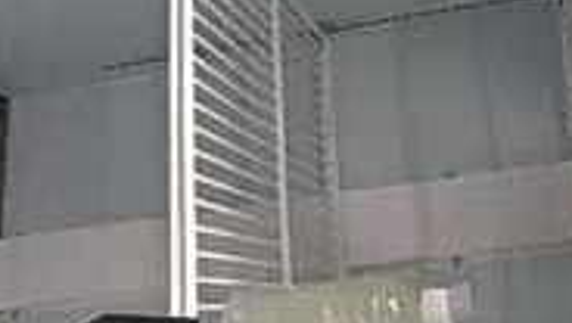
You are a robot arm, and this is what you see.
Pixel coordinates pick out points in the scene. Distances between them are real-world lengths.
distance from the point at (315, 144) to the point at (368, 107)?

8 cm.

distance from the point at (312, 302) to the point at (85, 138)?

57 cm.

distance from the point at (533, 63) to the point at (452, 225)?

21 cm.

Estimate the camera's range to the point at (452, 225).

71 cm.

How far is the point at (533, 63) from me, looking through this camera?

73 cm.

